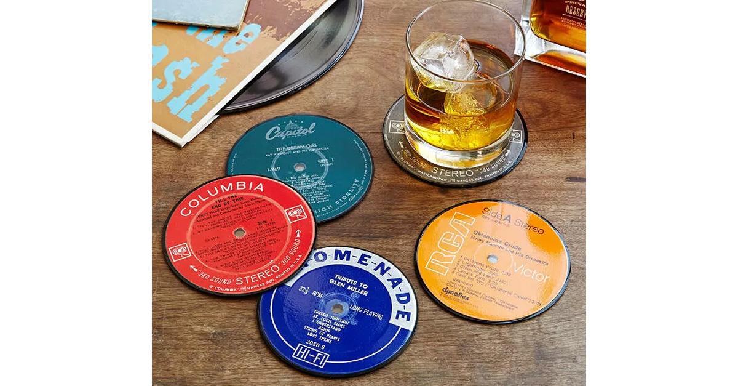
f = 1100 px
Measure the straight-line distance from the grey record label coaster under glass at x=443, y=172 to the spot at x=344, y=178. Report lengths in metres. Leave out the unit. 0.070
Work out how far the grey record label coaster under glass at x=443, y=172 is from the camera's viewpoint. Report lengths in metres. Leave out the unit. 0.780
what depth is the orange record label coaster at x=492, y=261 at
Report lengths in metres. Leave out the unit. 0.726
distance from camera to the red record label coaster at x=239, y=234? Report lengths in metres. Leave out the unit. 0.740
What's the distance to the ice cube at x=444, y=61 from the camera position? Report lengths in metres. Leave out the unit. 0.773
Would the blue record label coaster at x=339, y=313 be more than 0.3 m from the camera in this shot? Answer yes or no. yes
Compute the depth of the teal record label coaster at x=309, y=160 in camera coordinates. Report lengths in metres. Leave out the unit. 0.785
